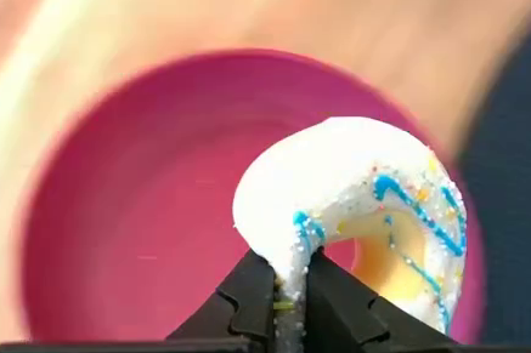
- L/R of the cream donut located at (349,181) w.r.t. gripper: right
